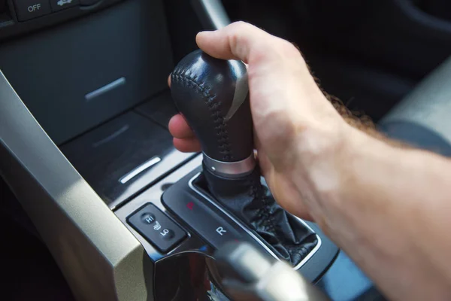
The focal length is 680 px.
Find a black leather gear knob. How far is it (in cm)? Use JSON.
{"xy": [216, 105], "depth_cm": 47.6}
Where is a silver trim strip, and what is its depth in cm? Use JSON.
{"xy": [252, 234], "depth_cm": 52.2}
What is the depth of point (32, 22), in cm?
55.7
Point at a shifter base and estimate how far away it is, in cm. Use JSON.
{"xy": [220, 221], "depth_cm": 53.4}
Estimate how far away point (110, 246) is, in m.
0.478
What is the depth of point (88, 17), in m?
0.602
